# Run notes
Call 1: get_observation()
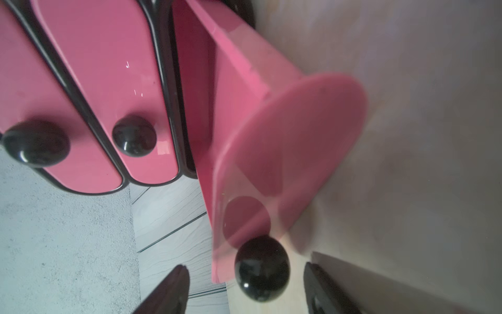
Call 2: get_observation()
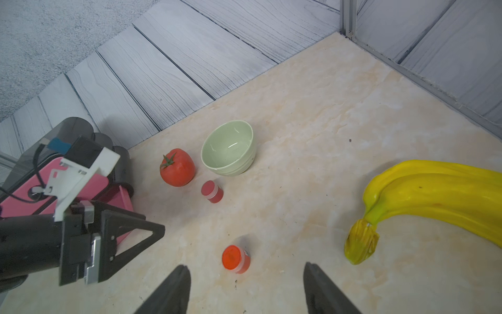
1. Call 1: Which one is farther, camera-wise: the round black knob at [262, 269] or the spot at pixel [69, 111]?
The spot at pixel [69, 111] is deeper.
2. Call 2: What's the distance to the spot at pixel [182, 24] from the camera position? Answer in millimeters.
The spot at pixel [182, 24] sits about 445 mm away.
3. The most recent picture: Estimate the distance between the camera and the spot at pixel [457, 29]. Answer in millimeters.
Roughly 274 mm from the viewpoint.
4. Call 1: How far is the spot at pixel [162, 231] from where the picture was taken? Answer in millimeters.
It's about 496 mm away.
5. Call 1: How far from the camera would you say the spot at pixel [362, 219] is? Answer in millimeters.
63 mm from the camera.
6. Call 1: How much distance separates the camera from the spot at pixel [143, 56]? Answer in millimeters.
It's 102 mm away.
